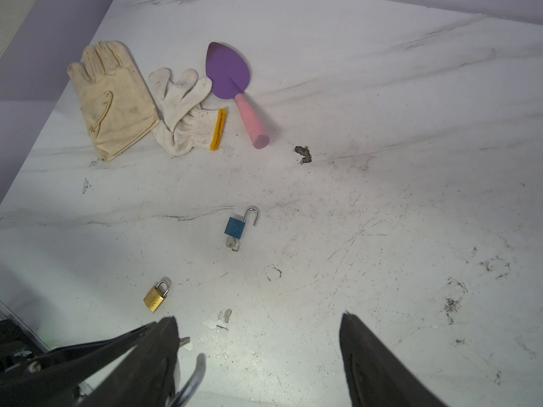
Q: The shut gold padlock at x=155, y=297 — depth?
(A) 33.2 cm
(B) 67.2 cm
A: A
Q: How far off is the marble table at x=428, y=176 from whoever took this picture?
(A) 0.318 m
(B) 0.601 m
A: A
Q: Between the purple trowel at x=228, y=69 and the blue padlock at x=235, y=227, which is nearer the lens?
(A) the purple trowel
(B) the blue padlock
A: B
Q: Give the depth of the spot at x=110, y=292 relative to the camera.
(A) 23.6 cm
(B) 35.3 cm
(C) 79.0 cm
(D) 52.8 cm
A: B
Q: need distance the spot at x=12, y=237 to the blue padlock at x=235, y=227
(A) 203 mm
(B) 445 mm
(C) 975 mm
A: B
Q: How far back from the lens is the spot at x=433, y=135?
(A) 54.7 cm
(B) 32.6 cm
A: B
